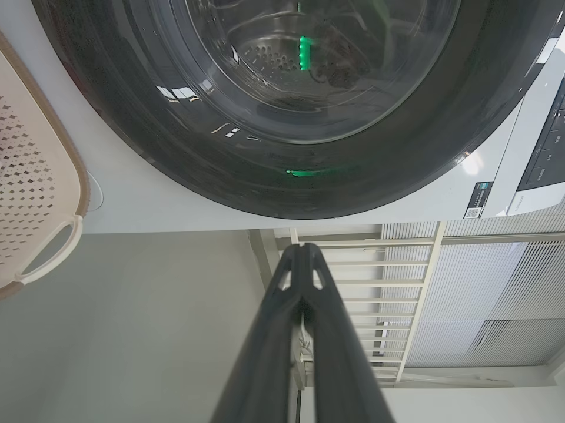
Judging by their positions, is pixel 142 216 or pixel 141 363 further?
pixel 141 363

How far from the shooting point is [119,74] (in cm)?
31.6

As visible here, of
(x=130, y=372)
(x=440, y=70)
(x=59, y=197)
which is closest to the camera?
(x=440, y=70)

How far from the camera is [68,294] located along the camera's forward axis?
0.549m

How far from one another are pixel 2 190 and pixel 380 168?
53.4cm

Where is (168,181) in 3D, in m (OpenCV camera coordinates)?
(-0.172, -0.046, 0.443)

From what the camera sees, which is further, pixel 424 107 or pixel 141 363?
pixel 141 363

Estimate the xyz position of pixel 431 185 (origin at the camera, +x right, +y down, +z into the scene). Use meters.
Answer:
(0.216, -0.036, 0.396)

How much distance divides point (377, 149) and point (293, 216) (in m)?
0.143

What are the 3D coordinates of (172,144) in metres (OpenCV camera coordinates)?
(-0.133, -0.083, 0.357)

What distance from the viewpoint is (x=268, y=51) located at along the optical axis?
342 millimetres

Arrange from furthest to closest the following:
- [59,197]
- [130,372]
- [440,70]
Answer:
1. [130,372]
2. [59,197]
3. [440,70]

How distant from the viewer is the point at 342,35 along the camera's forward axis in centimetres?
31.2

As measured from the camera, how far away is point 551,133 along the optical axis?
0.334 m

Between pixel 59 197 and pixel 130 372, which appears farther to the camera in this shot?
pixel 130 372

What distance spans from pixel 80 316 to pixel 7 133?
0.357 metres

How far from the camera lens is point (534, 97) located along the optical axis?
0.305m

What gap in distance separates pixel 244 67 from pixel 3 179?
38.7 centimetres

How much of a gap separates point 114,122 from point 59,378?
475 mm

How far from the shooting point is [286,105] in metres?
0.368

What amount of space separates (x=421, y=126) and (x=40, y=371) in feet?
2.262

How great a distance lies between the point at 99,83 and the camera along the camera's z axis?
325mm

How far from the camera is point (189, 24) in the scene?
330 mm
